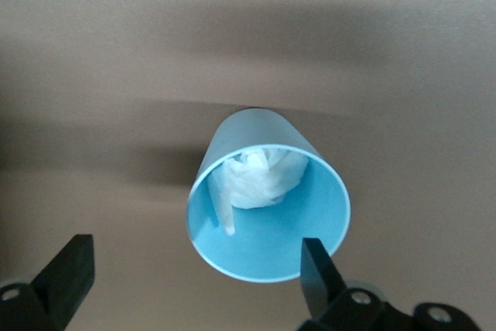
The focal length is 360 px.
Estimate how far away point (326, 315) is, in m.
0.096
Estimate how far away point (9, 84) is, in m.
0.227
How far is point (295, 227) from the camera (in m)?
0.200
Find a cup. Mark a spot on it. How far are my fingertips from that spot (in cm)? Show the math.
Where the fingertips would meet: pixel (198, 257), depth ≈ 16.4 cm
Cup: pixel (264, 251), depth ≈ 19.2 cm
Ahead = object depth − fingertip depth = 19.2 − 16.4 = 2.8 cm
Right of the fingertips ≈ 3.4 cm
Down from the fingertips ≈ 0.7 cm
Total distance = √(ahead² + right² + down²) = √(2.8² + 3.4² + 0.7²) = 4.5 cm
